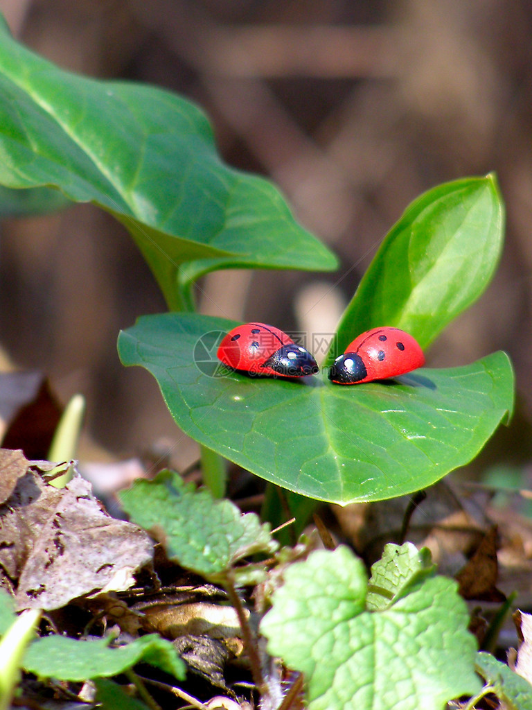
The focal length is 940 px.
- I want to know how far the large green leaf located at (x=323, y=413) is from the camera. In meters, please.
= 0.190
